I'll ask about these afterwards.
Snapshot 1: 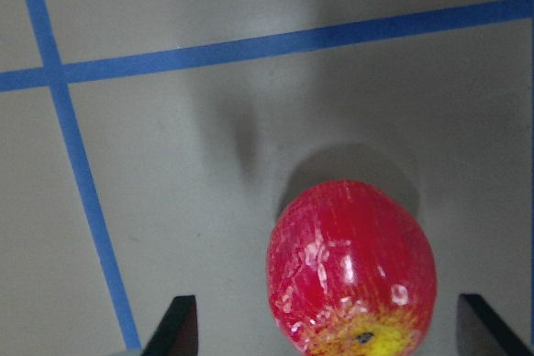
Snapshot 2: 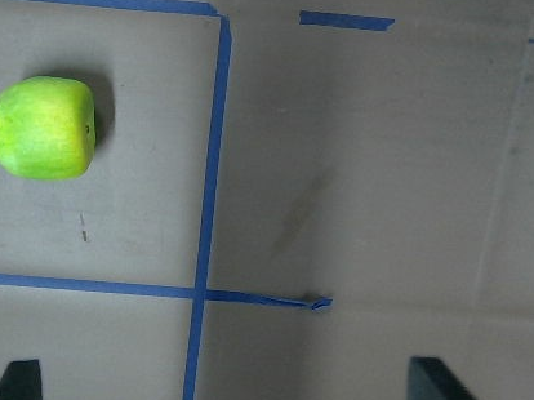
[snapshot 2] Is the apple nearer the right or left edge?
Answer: left
